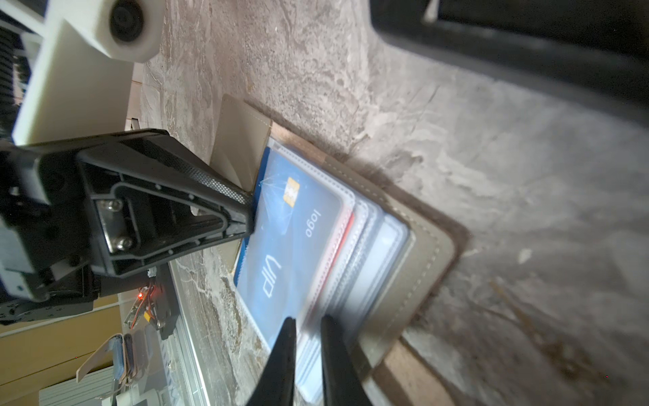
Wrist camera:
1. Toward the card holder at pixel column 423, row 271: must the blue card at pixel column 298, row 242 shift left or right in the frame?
Right.
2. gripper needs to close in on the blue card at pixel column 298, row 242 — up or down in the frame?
Up.
